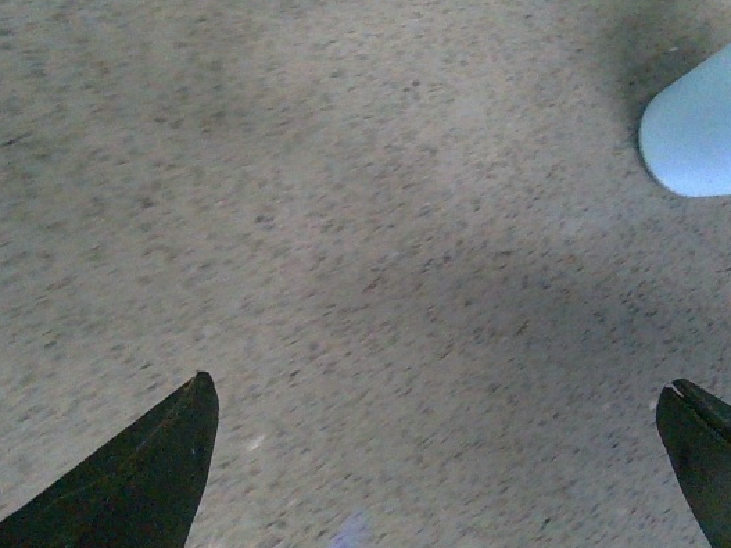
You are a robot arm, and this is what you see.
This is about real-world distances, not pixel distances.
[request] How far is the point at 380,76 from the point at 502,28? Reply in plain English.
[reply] Straight-line distance, the point at 380,76 to the point at 502,28: 6.8 cm.
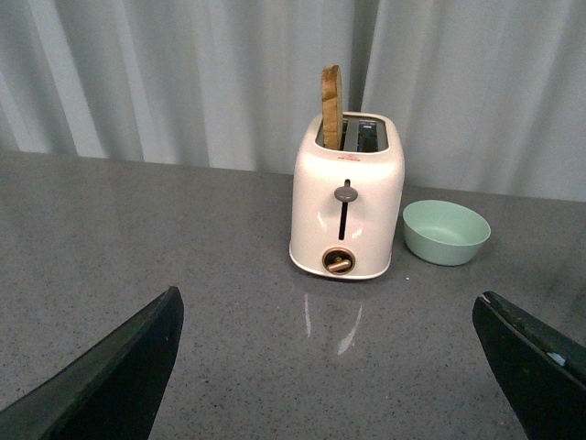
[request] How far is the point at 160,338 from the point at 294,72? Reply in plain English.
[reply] Straight-line distance, the point at 160,338 to the point at 294,72: 62.5 cm.
